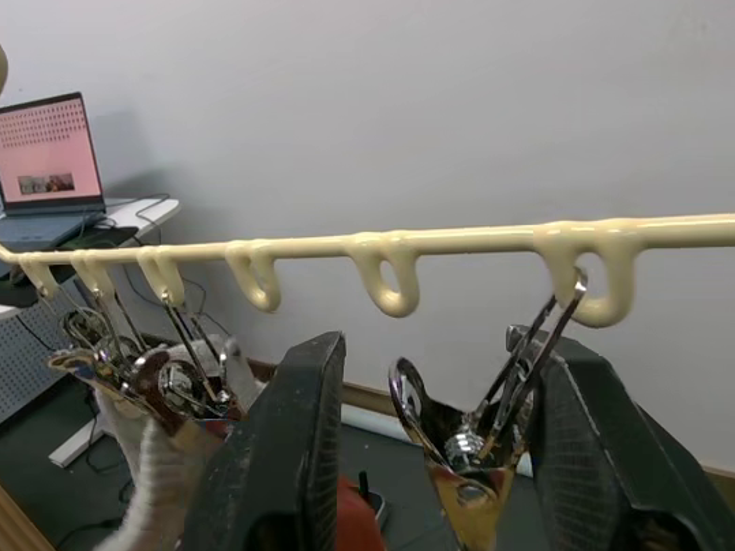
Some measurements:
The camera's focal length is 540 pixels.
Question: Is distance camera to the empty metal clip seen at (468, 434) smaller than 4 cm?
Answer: No

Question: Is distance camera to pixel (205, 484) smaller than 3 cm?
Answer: No

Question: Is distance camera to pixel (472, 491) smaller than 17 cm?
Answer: Yes

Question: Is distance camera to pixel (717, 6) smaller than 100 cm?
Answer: Yes

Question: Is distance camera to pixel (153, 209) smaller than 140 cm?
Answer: Yes

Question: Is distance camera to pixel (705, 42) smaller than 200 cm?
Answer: Yes

